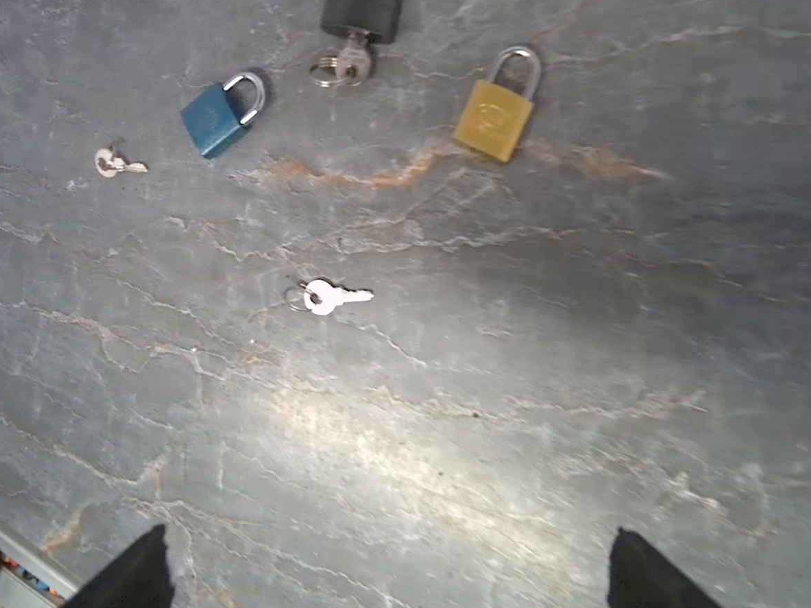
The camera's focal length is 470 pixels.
Prompt: Sweeping the brass padlock seen at column 494, row 118 farther from the key seen at column 323, row 297: fingers go on which side of the brass padlock seen at column 494, row 118, right or left, in the camera view?
Response: left

Prompt: Which half of a non-mirrored copy of this photo contains the blue padlock seen at column 212, row 121, right or left?
Response: left

Prompt: If the blue padlock seen at column 212, row 121 were moved halfway toward the brass padlock seen at column 494, row 118, would it then be left of the brass padlock seen at column 494, row 118 in the camera's view?
Response: yes

